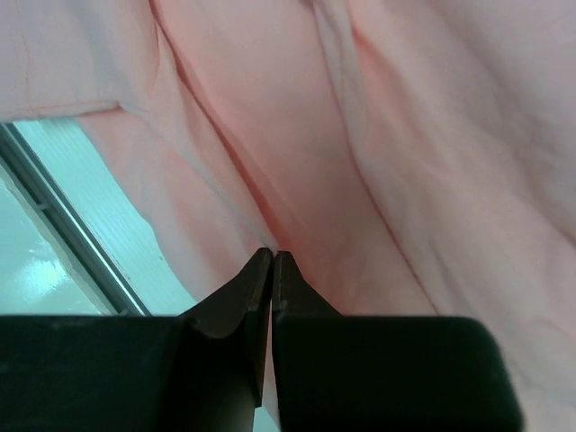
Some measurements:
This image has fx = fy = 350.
<question>Estimate the depth separation of pixel (185, 46) relative to pixel (365, 28).
Options: 0.082 m | 0.026 m | 0.046 m</question>
<answer>0.026 m</answer>
<question>which one is more distant pixel (552, 94) or pixel (413, 306)
Options: pixel (413, 306) | pixel (552, 94)</question>
<answer>pixel (413, 306)</answer>
<question>camera to the pink cloth seen at (406, 136) distance pls
Options: 0.142 m | 0.433 m | 0.299 m | 0.206 m</question>
<answer>0.142 m</answer>
<question>Let me check the distance from the pink cloth seen at (406, 136) to pixel (413, 306).
Options: 0.133 m | 0.080 m</question>
<answer>0.080 m</answer>
<question>What's the depth of pixel (335, 89) in this frame?
Options: 0.145 m | 0.100 m | 0.069 m | 0.048 m</question>
<answer>0.145 m</answer>
<question>How far is pixel (472, 306) from me, looking through this camera?
Options: 0.079 m | 0.595 m | 0.154 m | 0.303 m</question>
<answer>0.154 m</answer>
<question>If I'm looking through this camera, how far away is pixel (522, 329)?
Options: 0.148 m | 0.215 m</question>
<answer>0.148 m</answer>
